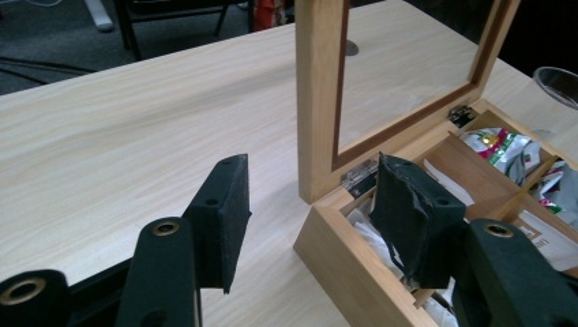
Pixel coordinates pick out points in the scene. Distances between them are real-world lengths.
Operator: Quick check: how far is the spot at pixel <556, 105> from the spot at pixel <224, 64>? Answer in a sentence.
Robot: In the real scene, the spot at pixel <556, 105> and the spot at pixel <224, 64> are separated by 14.2 inches, point to point.
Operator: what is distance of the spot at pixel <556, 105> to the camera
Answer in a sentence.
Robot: Relative to the camera, the spot at pixel <556, 105> sits at a depth of 11.1 inches.
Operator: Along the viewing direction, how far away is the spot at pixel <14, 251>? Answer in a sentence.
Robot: The distance between the lens and the spot at pixel <14, 251> is 8.3 inches.
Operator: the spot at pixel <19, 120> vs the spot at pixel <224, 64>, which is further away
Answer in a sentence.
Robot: In this photo, of the spot at pixel <19, 120> and the spot at pixel <224, 64>, the more distant one is the spot at pixel <224, 64>.
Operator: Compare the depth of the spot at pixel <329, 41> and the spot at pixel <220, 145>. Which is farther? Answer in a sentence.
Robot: Between the spot at pixel <329, 41> and the spot at pixel <220, 145>, the greater distance from the camera belongs to the spot at pixel <220, 145>.
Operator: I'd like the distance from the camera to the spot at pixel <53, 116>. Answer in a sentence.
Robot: Relative to the camera, the spot at pixel <53, 116> sits at a depth of 11.3 inches.
